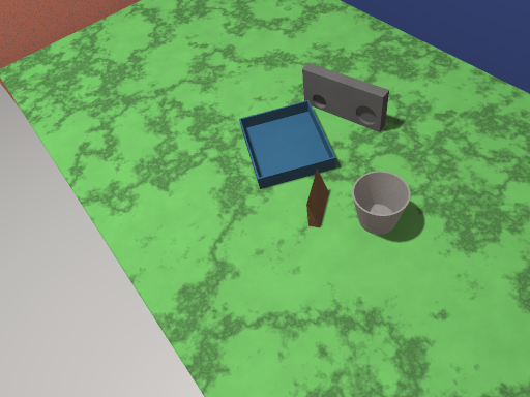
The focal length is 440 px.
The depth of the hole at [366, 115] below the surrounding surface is 0.7 cm.
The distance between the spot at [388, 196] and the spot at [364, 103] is 20.6 cm.
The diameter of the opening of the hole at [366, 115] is 4.6 cm.
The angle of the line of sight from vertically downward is 37 degrees.
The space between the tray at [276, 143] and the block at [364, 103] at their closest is 1.5 cm.
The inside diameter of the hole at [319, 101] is 3.4 cm.
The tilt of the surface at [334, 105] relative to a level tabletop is 90 degrees.
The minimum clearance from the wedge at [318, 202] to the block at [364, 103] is 17.9 cm.
